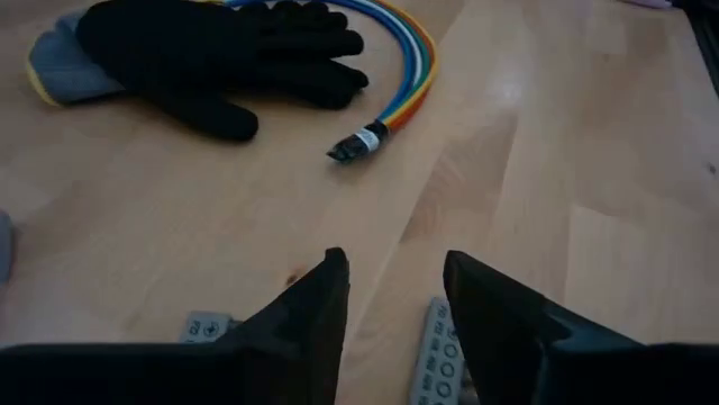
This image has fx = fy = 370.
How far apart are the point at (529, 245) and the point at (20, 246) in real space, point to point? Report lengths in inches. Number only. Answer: 10.1
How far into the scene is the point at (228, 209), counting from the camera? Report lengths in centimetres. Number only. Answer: 19.6
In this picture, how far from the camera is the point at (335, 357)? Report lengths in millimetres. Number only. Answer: 86
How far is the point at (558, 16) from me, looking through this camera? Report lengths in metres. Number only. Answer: 0.414
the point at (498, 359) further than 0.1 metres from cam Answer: No.
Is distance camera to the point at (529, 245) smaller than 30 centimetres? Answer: Yes.
